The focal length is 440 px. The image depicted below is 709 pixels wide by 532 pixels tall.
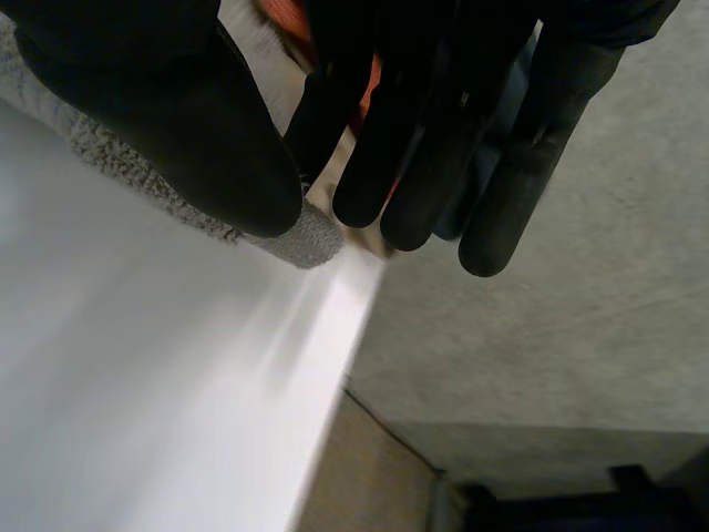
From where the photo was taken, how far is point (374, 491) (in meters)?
1.173

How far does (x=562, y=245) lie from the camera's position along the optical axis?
0.771 metres

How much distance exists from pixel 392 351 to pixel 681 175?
692 millimetres

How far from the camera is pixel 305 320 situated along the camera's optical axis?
0.810ft

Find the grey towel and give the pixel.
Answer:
(305,237)

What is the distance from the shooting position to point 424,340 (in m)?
1.033

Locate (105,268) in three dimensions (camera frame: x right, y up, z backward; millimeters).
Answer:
(-97, -3, -172)

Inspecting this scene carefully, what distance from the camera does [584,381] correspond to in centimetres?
96.7

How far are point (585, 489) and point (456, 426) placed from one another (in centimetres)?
41.7

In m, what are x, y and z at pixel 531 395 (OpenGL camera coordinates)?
(0.435, -0.320, -1.047)

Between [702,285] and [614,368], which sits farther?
[614,368]

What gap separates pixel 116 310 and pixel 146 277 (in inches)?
0.78

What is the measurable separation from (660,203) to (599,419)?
1.955 ft

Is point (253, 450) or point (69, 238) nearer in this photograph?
point (69, 238)

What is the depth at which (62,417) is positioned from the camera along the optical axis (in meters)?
0.144

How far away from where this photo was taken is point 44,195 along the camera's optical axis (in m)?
0.164

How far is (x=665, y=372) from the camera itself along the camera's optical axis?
88.2cm

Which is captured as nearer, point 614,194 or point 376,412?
point 614,194
